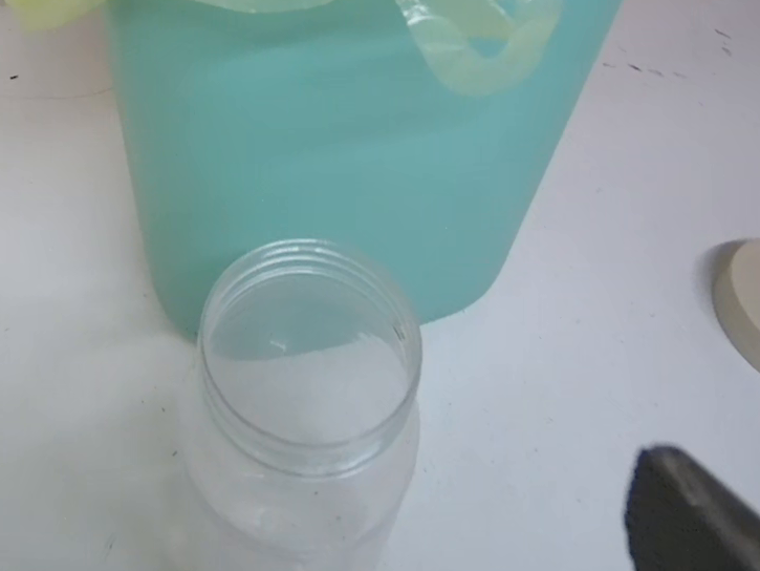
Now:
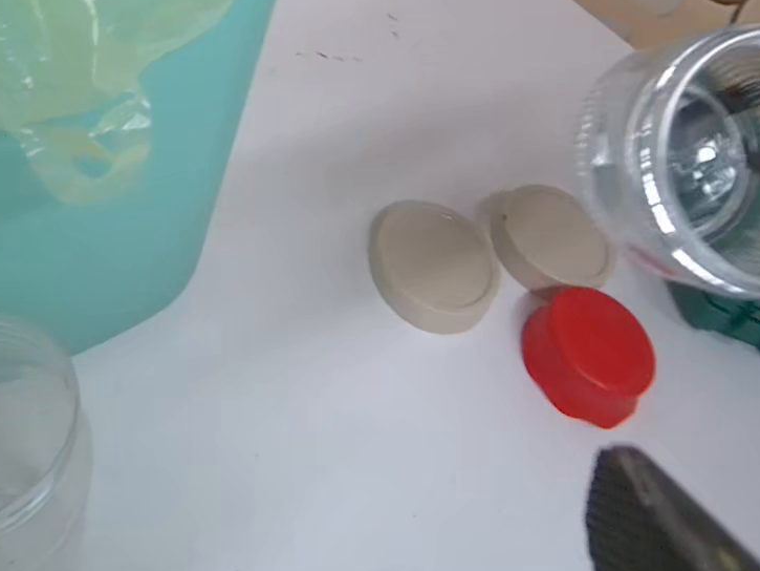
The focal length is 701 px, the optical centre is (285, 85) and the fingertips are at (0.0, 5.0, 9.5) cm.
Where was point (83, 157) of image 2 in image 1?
[473, 33]
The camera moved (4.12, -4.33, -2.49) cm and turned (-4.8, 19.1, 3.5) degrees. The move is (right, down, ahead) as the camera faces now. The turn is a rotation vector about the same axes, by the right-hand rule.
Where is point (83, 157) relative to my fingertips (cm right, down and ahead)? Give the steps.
Same point in image 1: (473, 33)
Lens distortion: small
With the camera's turn undone = (473, 33) rotated by (4.8, -19.1, -3.5) degrees = (230, -29)
Parallax in y = -29 - 157 = -186 px
Pixels from centre = -29 - 85 = -114 px
Depth = (focal length × move down - pixels from centre × move ahead) / parallax = (701 × (-4.33) - (-114) × (-2.49)) / (-186) = (-3035.33 - 283.86) / (-186) = -3319.19 / (-186) = 17.8 cm
Right of the camera = (x - centre x) × depth / focal length = (83 - 285) × 17.8 / 701 = -5.1 cm
Down from the camera = (y - centre y) × depth / focal length = (157 - 85) × 17.8 / 701 = 1.8 cm
From the fingertips = (right, down, depth) - fingertips = (-5.1, 1.8, 17.8) - (0.0, 5.0, 9.5) = (-5.1, -3.2, 8.3) cm
Between the fingers? no
